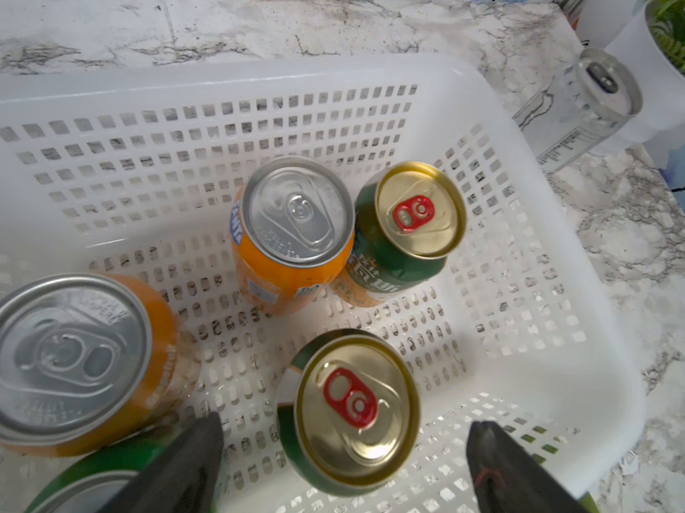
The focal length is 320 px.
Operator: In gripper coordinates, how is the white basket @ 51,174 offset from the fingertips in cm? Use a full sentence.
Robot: Along the gripper's own axes, the white basket is offset from the fingertips by 16.4 cm to the left, 4.7 cm up and 11.4 cm forward.
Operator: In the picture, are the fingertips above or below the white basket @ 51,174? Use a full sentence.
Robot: The fingertips appear below the white basket @ 51,174 in the picture.
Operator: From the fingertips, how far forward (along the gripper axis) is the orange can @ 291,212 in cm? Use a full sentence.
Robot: The approach depth from the fingertips to the orange can @ 291,212 is about 7.7 cm.
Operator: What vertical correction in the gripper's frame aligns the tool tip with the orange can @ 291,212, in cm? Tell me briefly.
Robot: It's 3.9 cm up in the gripper's frame.
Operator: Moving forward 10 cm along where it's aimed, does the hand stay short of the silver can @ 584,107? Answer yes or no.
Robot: yes
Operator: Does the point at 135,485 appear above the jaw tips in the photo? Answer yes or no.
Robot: No.
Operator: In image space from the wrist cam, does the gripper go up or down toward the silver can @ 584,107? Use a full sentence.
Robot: In the camera picture, the jaws need to travel toward the silver can @ 584,107 by going up.
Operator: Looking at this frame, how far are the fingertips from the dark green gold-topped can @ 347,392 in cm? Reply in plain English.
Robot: Straight-line range from the fingertips to the dark green gold-topped can @ 347,392: 3.6 cm.
